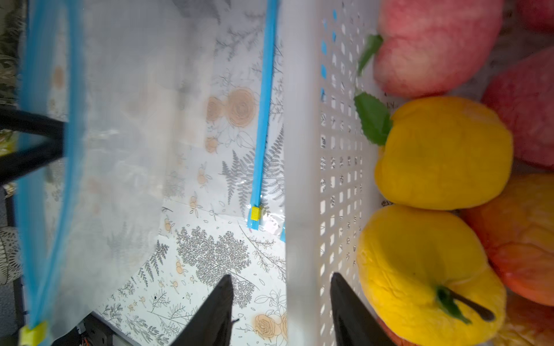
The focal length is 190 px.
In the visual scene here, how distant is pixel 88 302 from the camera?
38.8 cm

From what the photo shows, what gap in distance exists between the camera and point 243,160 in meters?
0.223

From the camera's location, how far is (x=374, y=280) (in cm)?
11.4

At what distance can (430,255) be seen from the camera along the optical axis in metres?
0.104

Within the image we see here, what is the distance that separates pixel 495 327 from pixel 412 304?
0.141ft

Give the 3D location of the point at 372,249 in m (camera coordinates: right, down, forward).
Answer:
(0.057, 0.043, 0.118)

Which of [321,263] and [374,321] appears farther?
[321,263]

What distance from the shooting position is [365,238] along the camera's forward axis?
12.5 cm

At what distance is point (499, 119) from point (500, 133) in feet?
0.050

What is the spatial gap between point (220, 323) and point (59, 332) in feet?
1.855

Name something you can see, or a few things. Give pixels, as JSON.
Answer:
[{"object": "small yellow slider", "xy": [32, 333]}]

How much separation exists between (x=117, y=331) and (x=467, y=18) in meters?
0.582

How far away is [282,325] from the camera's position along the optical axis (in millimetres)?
219

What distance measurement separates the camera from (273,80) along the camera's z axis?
0.202m

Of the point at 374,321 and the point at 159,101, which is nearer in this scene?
the point at 374,321

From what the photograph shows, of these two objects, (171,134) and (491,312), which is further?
(171,134)

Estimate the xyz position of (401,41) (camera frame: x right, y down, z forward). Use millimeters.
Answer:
(71, -73, 113)

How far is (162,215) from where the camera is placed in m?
0.284
